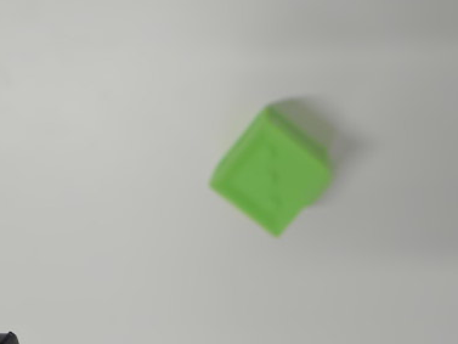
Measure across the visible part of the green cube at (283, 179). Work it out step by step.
Actual size ≈ 6.0 cm
Edges: (235, 141), (312, 203)
Apparent size = √((312 − 235)² + (203 − 141)²) = 99 px
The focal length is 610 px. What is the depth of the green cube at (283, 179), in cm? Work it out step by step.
Depth = focal length × actual size ÷ apparent size = 610 × 6.0 ÷ 99 = 37.0 cm
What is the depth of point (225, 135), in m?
0.413
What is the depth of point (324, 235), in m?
0.430
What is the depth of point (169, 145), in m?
0.415
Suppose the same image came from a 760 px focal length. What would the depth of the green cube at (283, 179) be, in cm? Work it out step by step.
Depth = focal length × actual size ÷ apparent size = 760 × 6.0 ÷ 99 = 46.1 cm
